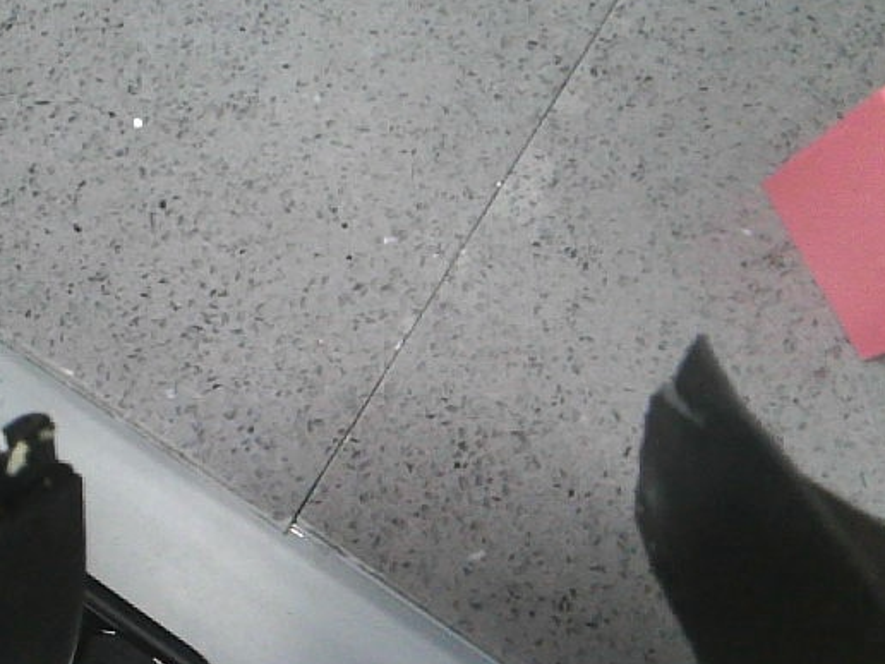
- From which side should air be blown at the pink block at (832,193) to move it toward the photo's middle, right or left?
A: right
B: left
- A
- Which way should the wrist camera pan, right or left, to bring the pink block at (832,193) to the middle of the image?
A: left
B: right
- B
